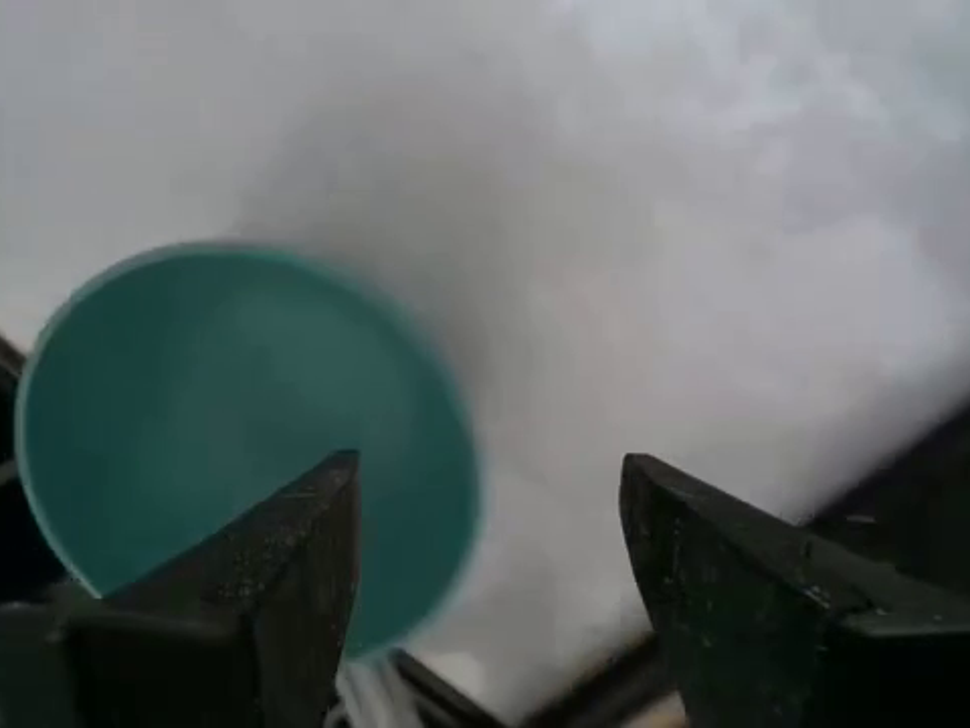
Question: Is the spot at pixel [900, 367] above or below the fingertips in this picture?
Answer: above

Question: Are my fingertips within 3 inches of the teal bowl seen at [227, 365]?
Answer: no

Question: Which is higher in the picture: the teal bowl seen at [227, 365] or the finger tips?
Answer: the teal bowl seen at [227, 365]

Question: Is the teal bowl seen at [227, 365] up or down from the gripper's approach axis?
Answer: down

